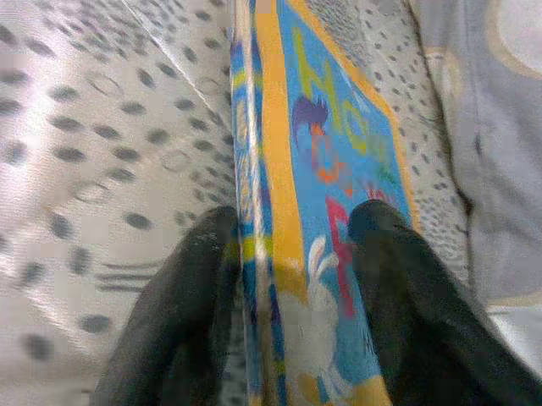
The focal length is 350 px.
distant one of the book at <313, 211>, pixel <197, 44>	Pixel <197, 44>.
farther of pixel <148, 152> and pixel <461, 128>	Pixel <461, 128>.
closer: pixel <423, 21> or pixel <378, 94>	Pixel <378, 94>.
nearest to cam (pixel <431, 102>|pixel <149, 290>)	Pixel <149, 290>.
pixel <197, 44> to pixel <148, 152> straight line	6 centimetres.
